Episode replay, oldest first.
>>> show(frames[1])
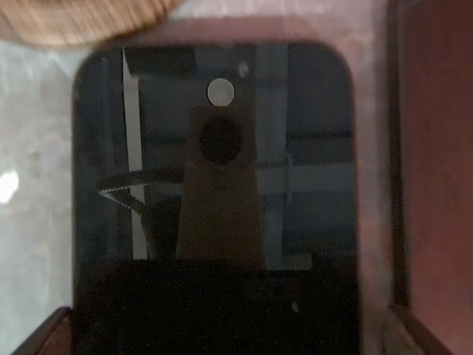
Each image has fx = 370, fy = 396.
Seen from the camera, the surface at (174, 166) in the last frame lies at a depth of 4 inches.
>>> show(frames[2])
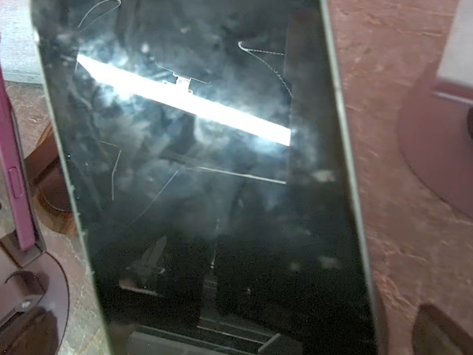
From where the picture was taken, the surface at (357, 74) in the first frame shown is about 4 inches away.
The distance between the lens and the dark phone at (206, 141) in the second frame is 3 inches.
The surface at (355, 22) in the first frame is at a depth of 4 inches.
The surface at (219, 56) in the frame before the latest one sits 4 inches from the camera.
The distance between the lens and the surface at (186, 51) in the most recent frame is 3 inches.
